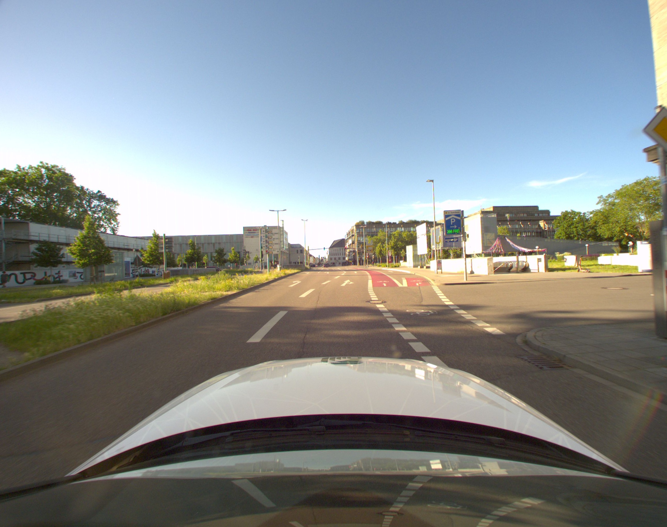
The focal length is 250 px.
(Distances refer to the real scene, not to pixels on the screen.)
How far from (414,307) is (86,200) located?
74.6 m

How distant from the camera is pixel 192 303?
8219 millimetres

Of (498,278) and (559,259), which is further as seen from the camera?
(559,259)

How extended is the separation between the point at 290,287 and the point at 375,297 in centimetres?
639

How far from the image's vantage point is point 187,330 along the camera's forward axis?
19.0 ft

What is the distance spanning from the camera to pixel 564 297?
866cm

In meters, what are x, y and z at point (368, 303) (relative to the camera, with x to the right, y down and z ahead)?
(1.09, 1.47, 8.99)

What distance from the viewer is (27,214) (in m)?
46.9

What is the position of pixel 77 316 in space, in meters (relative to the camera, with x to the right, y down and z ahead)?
(-5.51, 1.13, 5.27)

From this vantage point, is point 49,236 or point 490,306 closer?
point 490,306

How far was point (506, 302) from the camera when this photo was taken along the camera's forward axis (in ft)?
27.3

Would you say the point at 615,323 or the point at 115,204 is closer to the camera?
the point at 615,323

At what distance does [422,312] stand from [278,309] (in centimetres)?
445

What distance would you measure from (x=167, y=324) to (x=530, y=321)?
8.89 metres

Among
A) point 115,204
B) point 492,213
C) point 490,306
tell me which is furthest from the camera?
point 492,213

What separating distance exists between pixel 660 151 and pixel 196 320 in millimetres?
9024

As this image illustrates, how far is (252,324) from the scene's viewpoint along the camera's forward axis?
6.15 meters

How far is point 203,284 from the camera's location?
13019 millimetres

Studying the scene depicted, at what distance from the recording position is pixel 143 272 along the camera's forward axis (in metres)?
52.0

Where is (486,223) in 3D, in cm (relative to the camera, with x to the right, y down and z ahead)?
(4041, -1038, 6811)

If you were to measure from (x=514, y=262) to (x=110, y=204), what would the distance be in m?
76.2

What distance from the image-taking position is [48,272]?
3584 cm

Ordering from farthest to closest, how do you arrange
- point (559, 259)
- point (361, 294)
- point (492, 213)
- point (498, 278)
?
point (492, 213) → point (559, 259) → point (498, 278) → point (361, 294)
